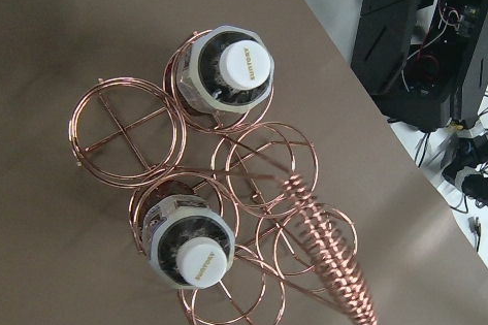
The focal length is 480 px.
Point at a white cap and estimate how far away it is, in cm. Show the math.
Pixel: (244, 64)
Opposite edges: (219, 65), (270, 65)
Span in the image = 270 - 219 = 51 px
Actual span ~ 3.9 cm
Depth = focal length * actual span / span in the image = 480 * 3.9 / 51 = 36.7 cm
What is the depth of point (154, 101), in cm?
48.4
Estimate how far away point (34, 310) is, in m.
0.471
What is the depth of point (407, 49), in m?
0.543
